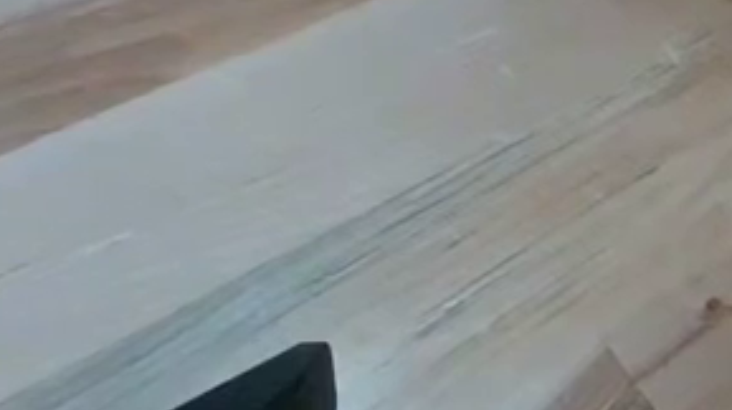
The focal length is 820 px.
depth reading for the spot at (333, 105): 179 mm
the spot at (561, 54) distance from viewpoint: 186 mm
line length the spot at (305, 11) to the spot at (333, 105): 27 mm
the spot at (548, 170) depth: 171 mm
